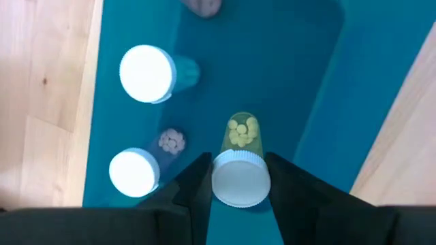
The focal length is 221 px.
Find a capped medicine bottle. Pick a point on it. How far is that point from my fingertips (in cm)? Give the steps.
Where the fingertips would meet: at (240, 163), depth: about 11.0 cm
Capped medicine bottle: at (240, 167), depth: about 9.3 cm
Forward = object depth - fingertip depth = 9.3 - 11.0 = -1.7 cm
Right of the fingertips: about -0.2 cm
Down from the fingertips: about -0.1 cm
Straight-line distance = sqrt(forward^2 + right^2 + down^2) = sqrt((-1.7)^2 + (-0.2)^2 + (-0.1)^2) = 1.7 cm
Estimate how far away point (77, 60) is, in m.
0.17
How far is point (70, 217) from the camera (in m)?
0.04
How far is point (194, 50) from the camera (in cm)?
15.6
